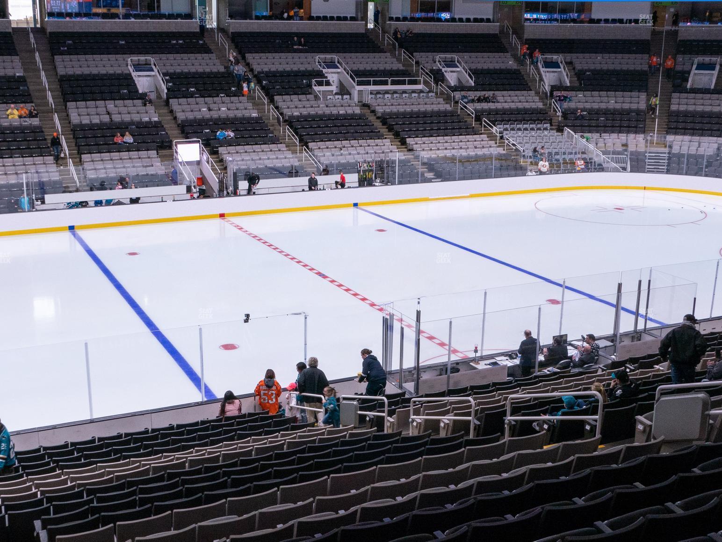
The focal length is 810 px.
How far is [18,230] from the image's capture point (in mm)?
21824

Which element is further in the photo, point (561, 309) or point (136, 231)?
point (136, 231)

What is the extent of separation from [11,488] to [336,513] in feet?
10.9

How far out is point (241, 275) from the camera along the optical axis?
57.5 feet

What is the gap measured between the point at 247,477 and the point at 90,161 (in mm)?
20905

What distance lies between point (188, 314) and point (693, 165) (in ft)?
67.7

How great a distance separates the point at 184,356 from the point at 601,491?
25.1 ft

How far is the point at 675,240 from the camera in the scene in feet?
69.6

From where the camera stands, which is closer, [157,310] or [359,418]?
[359,418]

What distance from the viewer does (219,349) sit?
1072 cm

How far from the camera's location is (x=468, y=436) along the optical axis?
831 centimetres

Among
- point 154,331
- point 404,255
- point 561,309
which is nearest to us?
point 154,331

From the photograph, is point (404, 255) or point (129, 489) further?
point (404, 255)

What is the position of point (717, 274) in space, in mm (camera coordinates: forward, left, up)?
(13485, -5777, -65)

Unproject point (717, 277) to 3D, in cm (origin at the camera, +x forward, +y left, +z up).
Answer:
(1348, -577, -11)

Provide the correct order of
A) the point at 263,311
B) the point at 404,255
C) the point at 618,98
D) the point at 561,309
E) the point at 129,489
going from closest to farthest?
the point at 129,489
the point at 561,309
the point at 263,311
the point at 404,255
the point at 618,98

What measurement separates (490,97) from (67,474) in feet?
101

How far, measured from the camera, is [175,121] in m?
29.8

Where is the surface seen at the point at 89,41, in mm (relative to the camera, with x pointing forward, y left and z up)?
(33531, 11427, 9634)

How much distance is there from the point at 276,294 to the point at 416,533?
11.7 metres

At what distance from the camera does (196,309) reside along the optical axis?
1502 cm

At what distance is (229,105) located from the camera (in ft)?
101

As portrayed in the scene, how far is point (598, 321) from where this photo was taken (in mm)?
12293
